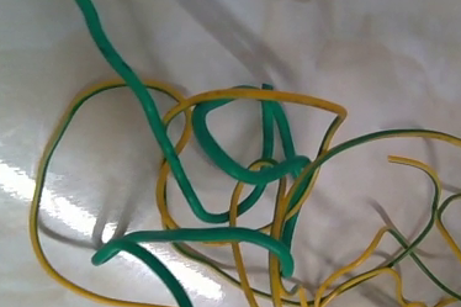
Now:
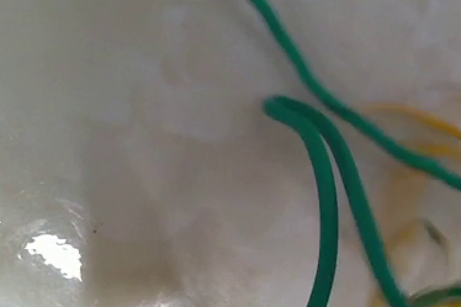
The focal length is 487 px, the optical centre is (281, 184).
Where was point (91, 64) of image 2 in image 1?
out of view
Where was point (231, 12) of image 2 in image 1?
out of view
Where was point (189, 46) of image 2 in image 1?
out of view
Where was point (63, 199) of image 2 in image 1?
out of view
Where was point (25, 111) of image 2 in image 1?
out of view
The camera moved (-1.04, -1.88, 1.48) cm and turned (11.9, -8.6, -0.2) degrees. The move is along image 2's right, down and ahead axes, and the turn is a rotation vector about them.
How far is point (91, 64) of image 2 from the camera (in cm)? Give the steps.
Match in image 1: out of view, so can't triangulate
Estimated depth ≈ 9.2 cm
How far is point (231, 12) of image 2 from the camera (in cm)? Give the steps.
Match in image 1: out of view, so can't triangulate
Estimated depth ≈ 9.4 cm
